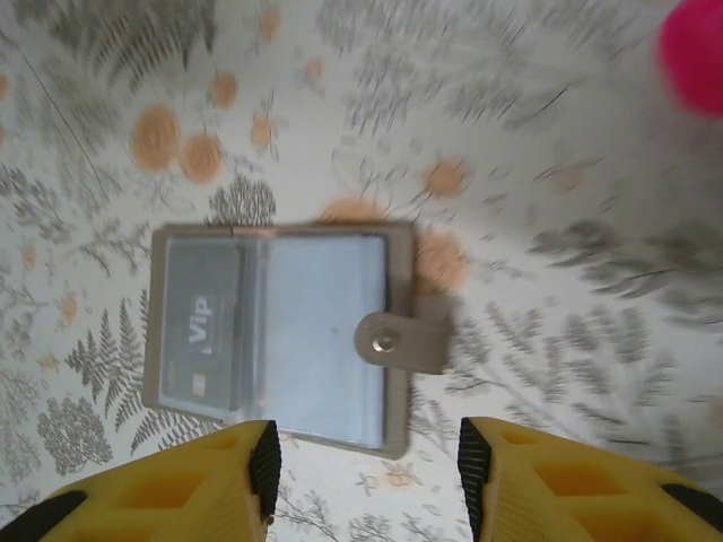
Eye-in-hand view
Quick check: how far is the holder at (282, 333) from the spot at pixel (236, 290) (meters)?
around 0.035m

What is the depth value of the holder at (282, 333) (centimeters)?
around 21.6cm

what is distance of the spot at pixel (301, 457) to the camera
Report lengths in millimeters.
around 221mm

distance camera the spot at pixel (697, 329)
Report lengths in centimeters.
around 15.6cm

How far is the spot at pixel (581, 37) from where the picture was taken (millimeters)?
around 173mm

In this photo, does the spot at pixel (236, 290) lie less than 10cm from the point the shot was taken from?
no

